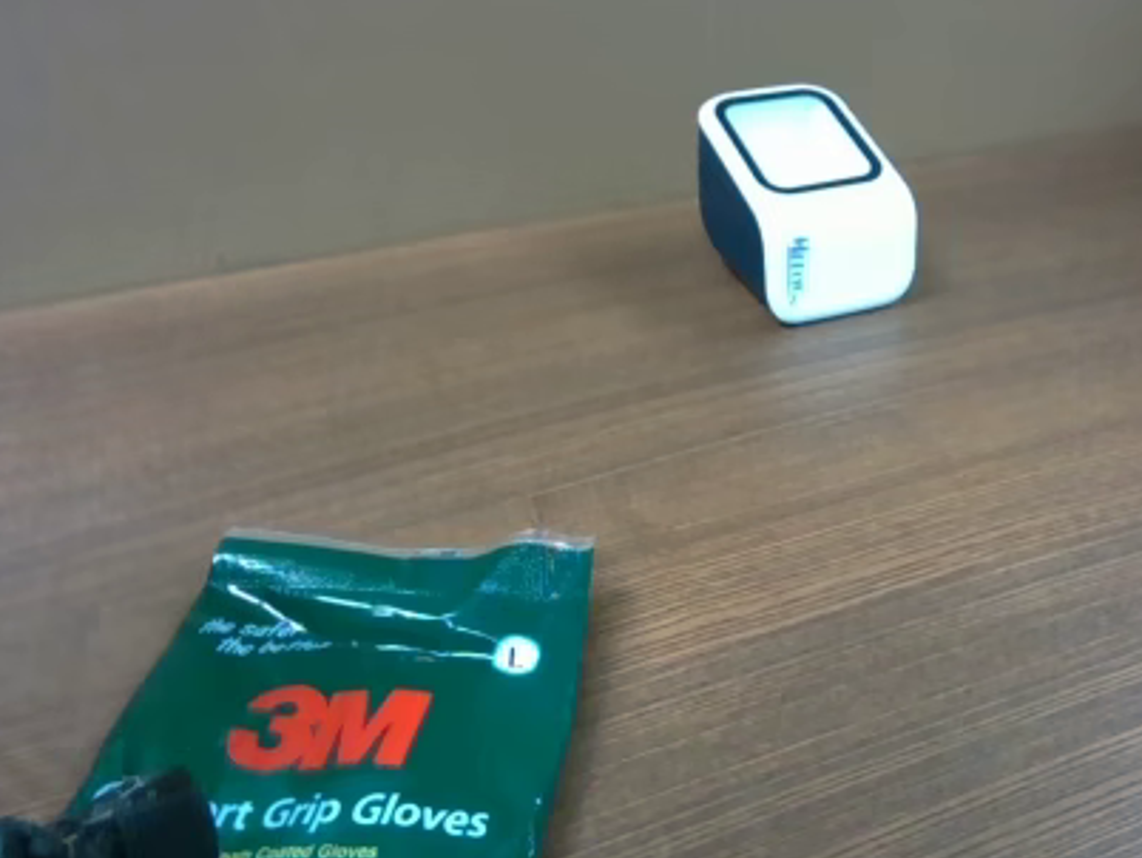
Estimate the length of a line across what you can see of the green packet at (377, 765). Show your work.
Real span ≈ 13.6 cm
Endpoints: (95, 765), (558, 765)
Span in pixels = 558 − 95 = 463 px
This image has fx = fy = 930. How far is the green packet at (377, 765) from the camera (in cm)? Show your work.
Depth = focal length × real span / span in pixels = 930 × 13.6 / 463 = 27.3 cm
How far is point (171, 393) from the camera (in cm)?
44.5
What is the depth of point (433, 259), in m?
0.558
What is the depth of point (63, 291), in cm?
52.6
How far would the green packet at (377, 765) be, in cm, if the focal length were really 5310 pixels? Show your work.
Depth = focal length × real span / span in pixels = 5310 × 13.6 / 463 = 156.0 cm
